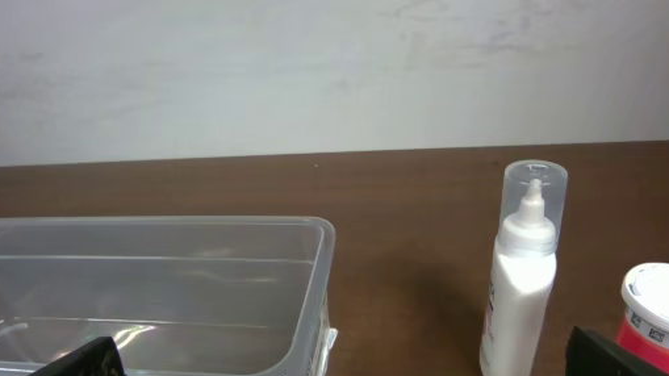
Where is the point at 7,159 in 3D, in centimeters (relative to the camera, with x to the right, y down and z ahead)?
(-55.5, -4.8, 70.7)

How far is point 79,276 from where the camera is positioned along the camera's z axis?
324 mm

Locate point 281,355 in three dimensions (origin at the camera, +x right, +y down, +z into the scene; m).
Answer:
(-0.038, 0.122, 0.306)

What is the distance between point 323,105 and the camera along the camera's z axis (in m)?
0.609

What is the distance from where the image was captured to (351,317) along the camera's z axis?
1.102 ft

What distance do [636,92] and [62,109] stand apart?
818 mm

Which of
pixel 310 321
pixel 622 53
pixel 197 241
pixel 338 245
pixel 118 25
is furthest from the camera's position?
pixel 118 25

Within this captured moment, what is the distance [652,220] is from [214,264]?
1.365 ft

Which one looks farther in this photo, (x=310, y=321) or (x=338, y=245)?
(x=338, y=245)

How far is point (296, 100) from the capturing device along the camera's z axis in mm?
609

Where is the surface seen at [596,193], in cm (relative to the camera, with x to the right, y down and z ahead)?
(29.0, 0.7, 47.5)

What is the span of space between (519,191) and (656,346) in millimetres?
90

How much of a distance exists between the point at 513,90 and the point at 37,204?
2.164ft

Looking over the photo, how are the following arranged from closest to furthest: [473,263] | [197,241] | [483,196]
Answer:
[197,241] < [473,263] < [483,196]

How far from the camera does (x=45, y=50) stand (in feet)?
2.003

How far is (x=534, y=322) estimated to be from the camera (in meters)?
0.231

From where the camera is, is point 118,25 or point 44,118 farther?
point 44,118

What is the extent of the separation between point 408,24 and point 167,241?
0.409 meters

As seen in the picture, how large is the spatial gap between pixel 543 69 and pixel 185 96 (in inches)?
19.31

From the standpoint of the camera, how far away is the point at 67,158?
693 millimetres

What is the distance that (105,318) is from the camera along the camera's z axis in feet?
1.128

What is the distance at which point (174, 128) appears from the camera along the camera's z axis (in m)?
0.648

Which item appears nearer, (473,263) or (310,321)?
(310,321)
